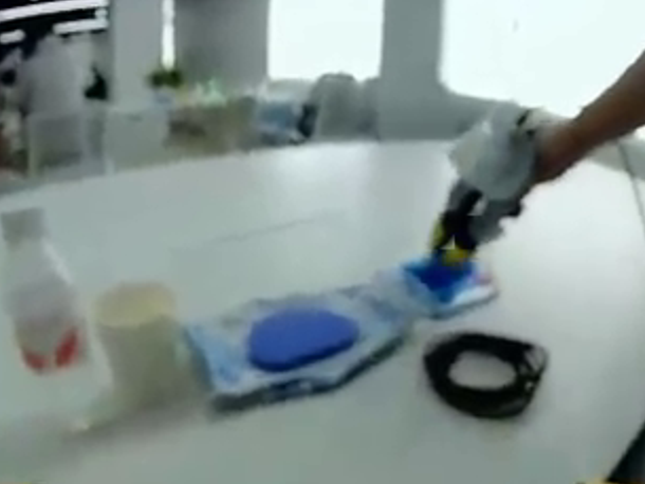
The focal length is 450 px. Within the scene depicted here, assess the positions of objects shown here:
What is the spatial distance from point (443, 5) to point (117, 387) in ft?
10.60

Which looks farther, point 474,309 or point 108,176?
point 108,176

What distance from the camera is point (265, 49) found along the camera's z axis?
4.57 metres

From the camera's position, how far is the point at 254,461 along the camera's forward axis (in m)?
0.28

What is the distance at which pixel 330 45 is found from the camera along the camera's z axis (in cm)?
386.2

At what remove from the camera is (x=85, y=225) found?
71.0 centimetres

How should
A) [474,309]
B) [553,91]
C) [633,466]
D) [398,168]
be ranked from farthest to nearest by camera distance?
[553,91] → [398,168] → [474,309] → [633,466]

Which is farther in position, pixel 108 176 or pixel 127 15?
pixel 127 15

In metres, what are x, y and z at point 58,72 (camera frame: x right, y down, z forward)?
(-1.509, -1.049, 2.170)

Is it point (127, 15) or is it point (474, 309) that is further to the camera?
point (127, 15)

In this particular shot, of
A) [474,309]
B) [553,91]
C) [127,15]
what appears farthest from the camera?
[127,15]

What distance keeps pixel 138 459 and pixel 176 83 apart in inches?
149.19

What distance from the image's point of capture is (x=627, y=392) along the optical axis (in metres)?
0.35

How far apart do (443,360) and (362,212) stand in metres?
0.45

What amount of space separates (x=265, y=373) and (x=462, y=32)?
119.69 inches

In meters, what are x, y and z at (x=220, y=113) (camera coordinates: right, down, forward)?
(-0.788, -1.041, 3.413)

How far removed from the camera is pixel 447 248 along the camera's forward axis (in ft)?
1.71

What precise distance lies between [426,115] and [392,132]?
21.1cm

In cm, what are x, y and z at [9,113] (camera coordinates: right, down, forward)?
(-185.1, -85.6, 215.4)

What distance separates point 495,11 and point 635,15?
0.95 meters

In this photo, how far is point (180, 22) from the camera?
5.73 meters

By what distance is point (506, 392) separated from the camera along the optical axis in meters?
0.34

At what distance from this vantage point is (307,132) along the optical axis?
279.8 cm
